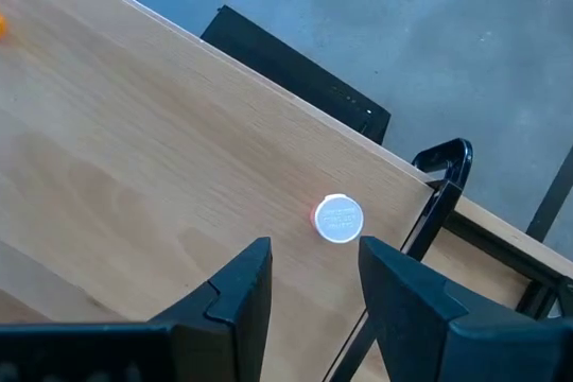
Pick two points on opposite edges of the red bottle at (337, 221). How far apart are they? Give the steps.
Actual size ≈ 2.6 cm
Opposite edges: (325, 239), (352, 199)
Size in the image = √((352 − 325)² + (239 − 199)²) = 48 px
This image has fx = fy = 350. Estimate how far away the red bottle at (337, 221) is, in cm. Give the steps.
Distance from the camera = focal length × actual size / size in the image = 350 × 2.6 / 48 = 19.0 cm
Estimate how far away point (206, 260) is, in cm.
24.6
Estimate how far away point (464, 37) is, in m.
1.27
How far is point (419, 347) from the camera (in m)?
0.07
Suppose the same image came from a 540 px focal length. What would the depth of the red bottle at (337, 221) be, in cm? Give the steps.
Distance from the camera = focal length × actual size / size in the image = 540 × 2.6 / 48 = 29.2 cm
